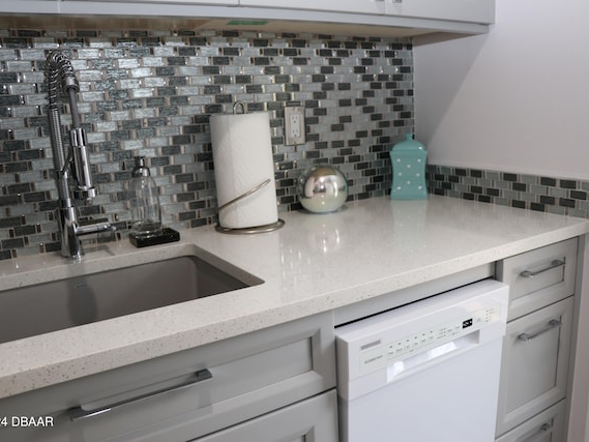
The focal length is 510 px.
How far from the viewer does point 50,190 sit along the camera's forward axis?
1.35 m

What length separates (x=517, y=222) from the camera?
1.47 metres

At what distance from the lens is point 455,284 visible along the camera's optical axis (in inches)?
48.5

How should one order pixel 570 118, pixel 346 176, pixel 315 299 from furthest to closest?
pixel 346 176, pixel 570 118, pixel 315 299

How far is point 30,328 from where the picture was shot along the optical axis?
1243mm

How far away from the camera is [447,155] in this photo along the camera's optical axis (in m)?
1.86

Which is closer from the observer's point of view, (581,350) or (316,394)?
(316,394)

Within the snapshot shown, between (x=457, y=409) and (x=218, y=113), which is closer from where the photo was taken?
(x=457, y=409)

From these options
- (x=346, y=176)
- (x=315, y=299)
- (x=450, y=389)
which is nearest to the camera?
(x=315, y=299)

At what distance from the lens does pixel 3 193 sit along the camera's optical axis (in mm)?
1292

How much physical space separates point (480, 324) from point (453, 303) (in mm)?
110

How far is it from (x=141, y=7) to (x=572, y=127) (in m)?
1.19

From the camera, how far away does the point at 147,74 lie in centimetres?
144

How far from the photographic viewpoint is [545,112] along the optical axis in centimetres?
152

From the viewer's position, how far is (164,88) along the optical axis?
4.81ft

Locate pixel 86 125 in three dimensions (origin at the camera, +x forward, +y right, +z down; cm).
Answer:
(138, -55, -25)

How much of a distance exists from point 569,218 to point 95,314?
1.33 meters

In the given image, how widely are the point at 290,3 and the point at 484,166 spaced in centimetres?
86

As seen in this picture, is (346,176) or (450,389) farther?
(346,176)

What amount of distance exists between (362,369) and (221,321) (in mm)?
323

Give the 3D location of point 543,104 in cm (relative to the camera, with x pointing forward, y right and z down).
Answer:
(151, 74, -35)

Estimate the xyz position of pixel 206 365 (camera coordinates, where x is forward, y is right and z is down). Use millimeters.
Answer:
(905, -154, 254)

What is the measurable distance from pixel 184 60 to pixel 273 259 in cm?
66
